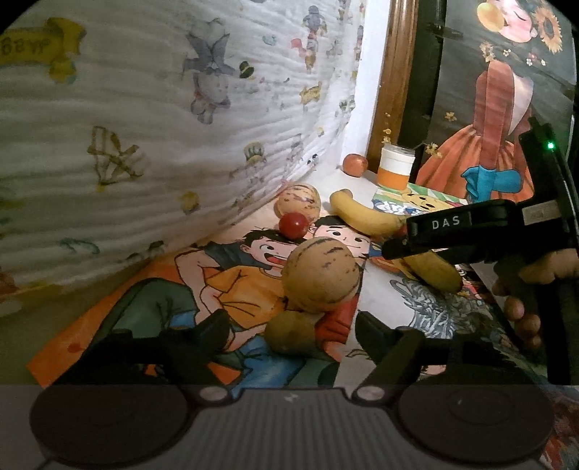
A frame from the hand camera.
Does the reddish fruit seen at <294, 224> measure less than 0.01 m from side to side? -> No.
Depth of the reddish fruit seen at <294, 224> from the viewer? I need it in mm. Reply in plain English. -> Relative to the camera, the reddish fruit seen at <294, 224> sits at a depth of 275 mm.
